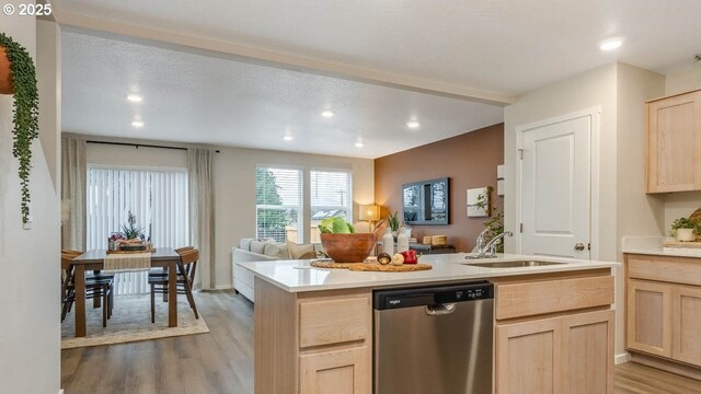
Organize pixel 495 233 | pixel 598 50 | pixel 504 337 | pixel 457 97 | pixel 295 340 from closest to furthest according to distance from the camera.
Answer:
1. pixel 295 340
2. pixel 504 337
3. pixel 598 50
4. pixel 457 97
5. pixel 495 233

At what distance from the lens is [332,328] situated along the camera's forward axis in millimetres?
1640

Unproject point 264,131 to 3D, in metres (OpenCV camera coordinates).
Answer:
(-1.23, -0.94, 5.89)

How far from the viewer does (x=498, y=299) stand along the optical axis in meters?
2.04

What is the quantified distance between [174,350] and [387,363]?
2644 mm

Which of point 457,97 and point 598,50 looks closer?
point 598,50

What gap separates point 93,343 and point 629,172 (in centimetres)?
495

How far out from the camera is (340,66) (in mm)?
3342

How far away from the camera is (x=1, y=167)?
4.87ft

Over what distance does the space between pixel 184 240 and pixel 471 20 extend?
580 cm

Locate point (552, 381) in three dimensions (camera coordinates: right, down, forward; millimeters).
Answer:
(1066, 973, 2164)

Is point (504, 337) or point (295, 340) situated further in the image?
point (504, 337)

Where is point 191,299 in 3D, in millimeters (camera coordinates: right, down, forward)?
(-1857, 1193, 4781)

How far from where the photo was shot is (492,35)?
2.81m

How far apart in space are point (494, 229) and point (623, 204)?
2.01 m

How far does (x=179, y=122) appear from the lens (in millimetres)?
5332

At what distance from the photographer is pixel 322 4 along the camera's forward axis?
2.42 m

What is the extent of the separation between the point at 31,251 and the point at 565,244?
378cm

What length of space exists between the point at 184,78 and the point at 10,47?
7.98 ft

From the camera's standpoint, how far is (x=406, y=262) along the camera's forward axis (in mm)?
2232

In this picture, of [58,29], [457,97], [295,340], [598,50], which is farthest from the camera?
[457,97]

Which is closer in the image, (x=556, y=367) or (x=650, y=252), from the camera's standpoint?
(x=556, y=367)

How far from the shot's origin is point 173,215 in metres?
6.75
